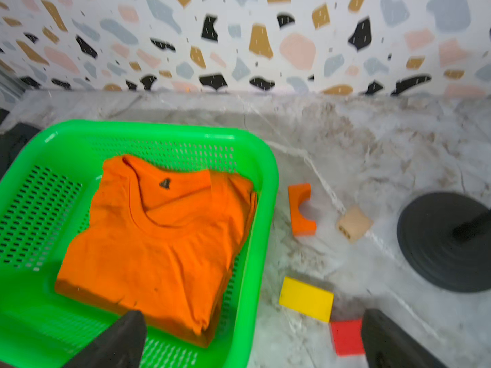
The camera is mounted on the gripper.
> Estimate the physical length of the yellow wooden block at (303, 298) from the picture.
around 5.8 centimetres
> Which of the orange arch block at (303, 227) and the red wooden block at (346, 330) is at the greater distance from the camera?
The orange arch block is the farther one.
